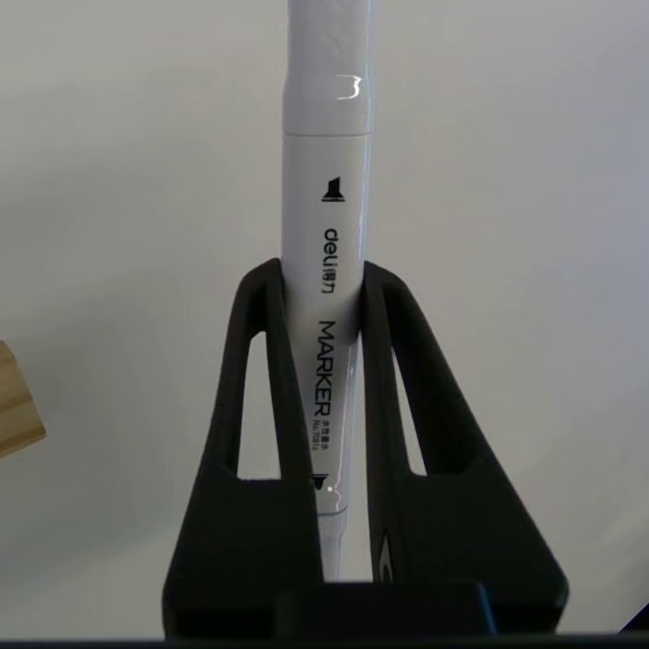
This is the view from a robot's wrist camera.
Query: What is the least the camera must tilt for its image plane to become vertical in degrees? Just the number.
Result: 54
